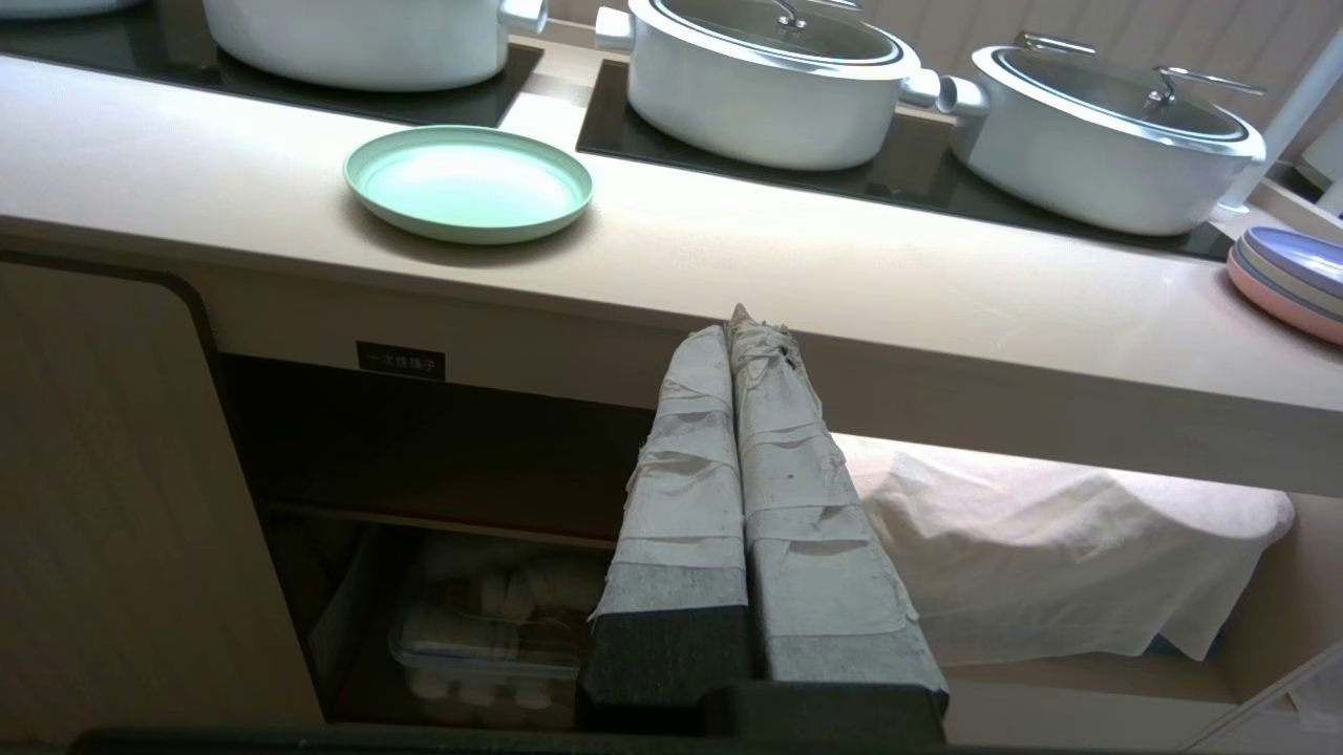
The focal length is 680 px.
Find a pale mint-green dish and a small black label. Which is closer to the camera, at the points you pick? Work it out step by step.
Pale mint-green dish: at (468, 185), depth ≈ 60.6 cm
Small black label: at (393, 360), depth ≈ 54.1 cm
Depths: 54.1 < 60.6
Closer: small black label
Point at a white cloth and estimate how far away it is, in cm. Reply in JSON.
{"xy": [1065, 559], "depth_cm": 83.6}
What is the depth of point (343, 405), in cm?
94.5
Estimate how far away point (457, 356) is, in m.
0.536
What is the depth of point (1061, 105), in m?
0.739
